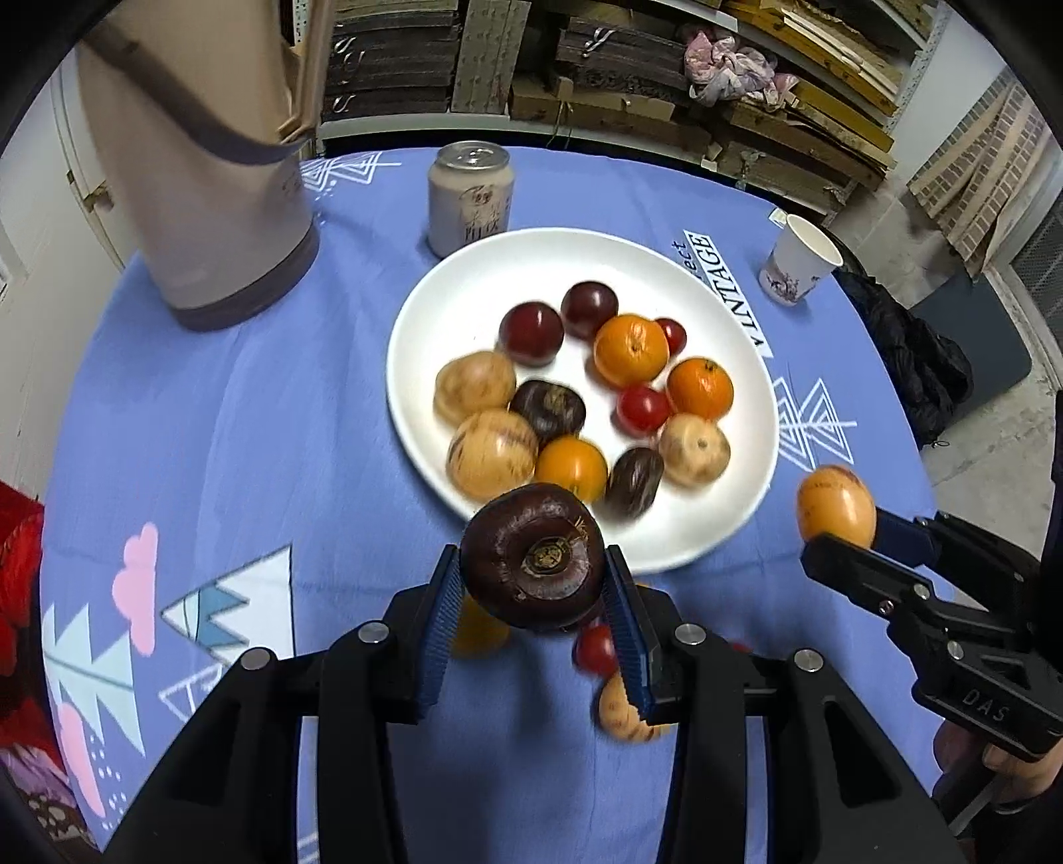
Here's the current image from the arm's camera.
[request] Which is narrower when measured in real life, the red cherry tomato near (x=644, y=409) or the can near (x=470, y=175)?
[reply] red cherry tomato
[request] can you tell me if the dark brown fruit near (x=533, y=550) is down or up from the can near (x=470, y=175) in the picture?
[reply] down
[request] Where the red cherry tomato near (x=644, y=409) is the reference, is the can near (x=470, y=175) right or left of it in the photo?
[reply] left
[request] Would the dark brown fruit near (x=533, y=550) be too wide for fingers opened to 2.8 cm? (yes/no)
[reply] yes
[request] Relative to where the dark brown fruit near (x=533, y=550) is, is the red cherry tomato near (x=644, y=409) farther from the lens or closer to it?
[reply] farther
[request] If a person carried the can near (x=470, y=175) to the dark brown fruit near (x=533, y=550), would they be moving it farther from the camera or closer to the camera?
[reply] closer
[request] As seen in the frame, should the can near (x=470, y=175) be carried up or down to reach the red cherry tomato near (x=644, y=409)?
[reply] down
